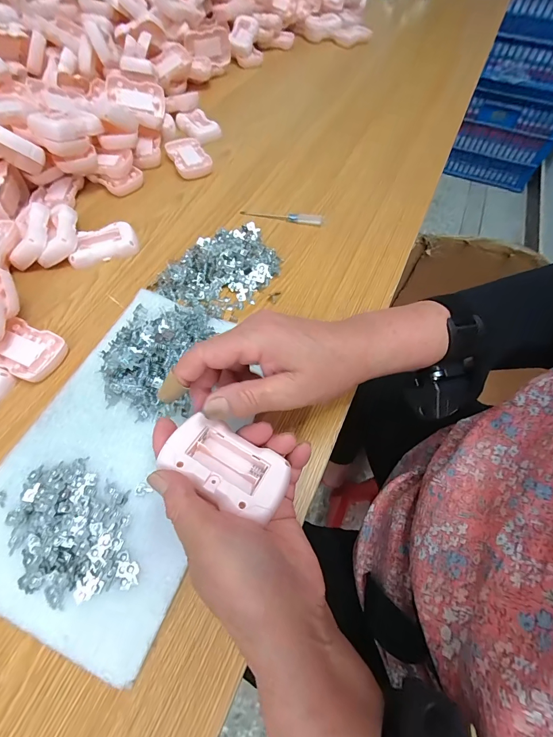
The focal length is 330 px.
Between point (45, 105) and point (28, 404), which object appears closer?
point (28, 404)

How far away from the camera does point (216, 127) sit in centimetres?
57.4

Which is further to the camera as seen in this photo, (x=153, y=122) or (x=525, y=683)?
(x=153, y=122)

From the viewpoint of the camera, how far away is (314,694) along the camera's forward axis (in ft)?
0.527

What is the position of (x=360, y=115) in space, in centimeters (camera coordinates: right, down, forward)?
(32.6, -98.1, 129.1)

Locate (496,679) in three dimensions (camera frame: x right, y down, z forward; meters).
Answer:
(0.122, 0.173, 0.178)

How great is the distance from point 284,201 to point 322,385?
393mm

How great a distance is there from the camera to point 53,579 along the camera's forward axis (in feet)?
0.787

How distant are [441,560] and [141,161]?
25.31 inches

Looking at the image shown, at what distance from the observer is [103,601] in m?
0.235

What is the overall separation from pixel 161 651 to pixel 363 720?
0.145m

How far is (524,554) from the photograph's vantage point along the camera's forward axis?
204mm

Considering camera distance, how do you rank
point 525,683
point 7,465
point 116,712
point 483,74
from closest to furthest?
point 525,683, point 116,712, point 7,465, point 483,74

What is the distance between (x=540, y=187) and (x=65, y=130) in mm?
2328

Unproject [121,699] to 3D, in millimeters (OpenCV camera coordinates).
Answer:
(-107, 228, 218)

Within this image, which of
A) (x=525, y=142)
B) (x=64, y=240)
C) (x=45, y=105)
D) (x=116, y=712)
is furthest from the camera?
(x=525, y=142)

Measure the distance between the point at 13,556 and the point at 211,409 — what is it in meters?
0.204

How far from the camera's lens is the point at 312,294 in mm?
413

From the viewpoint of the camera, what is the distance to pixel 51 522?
0.258 m

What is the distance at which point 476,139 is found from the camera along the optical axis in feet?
5.362

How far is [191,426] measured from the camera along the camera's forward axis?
0.228m

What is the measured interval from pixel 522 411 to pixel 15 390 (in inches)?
18.13

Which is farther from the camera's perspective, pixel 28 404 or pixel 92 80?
pixel 92 80
